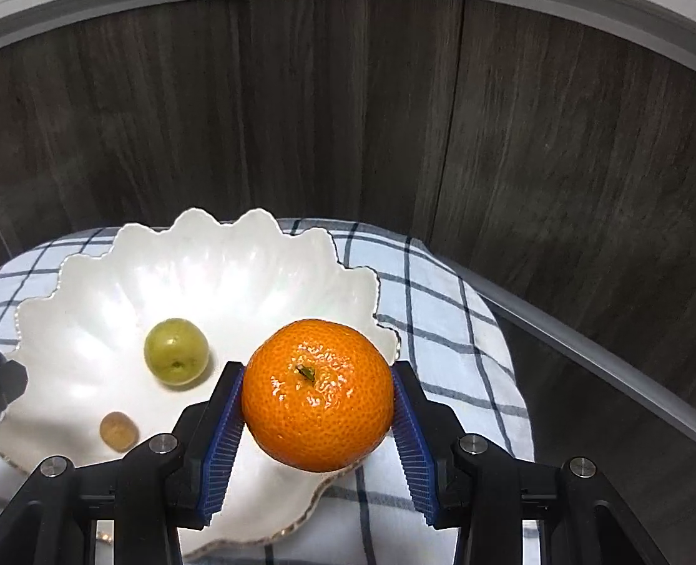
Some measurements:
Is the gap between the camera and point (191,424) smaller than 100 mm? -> Yes.
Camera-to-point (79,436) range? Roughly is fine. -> 210 mm.
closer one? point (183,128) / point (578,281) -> Point (578,281).
